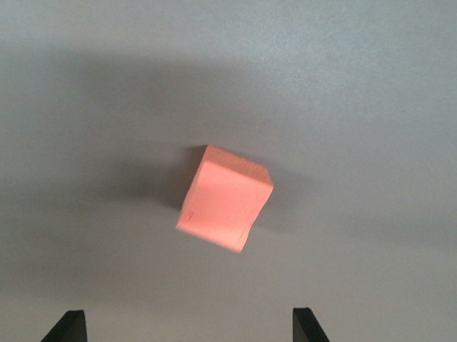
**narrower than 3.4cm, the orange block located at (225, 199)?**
no

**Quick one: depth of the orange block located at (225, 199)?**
about 286mm

